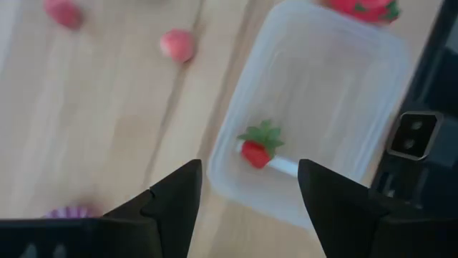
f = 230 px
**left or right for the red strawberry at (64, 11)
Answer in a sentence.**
Pretty sure it's left.

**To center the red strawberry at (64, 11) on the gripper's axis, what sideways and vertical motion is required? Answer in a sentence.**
You'd move 0.174 metres to the left and 0.089 metres up.

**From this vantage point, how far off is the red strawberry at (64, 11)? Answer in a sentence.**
I'd say 0.225 metres.

